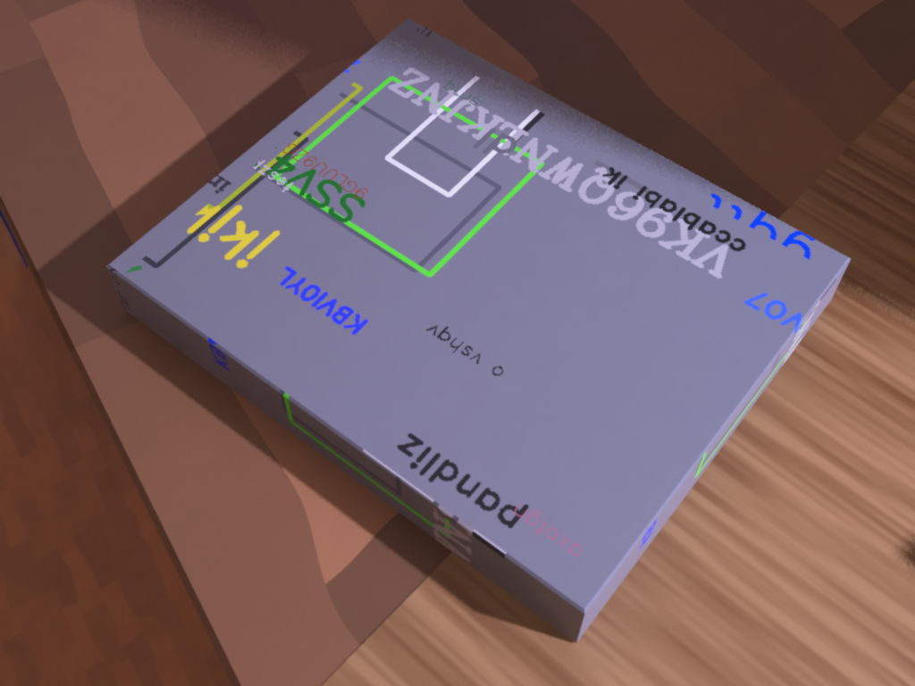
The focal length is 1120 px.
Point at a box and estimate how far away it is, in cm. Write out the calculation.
Position in the image: (484, 311)
Edges: (275, 127), (716, 453)
Size in pixels = √((716 - 275)² + (453 - 127)²) = 548 px
Real size ≈ 18.4 cm
Distance = focal length · real size / size in pixels = 1120 · 18.4 / 548 = 37.6 cm
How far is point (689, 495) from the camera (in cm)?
33.7
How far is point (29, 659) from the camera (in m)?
1.114
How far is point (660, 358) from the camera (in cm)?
33.5
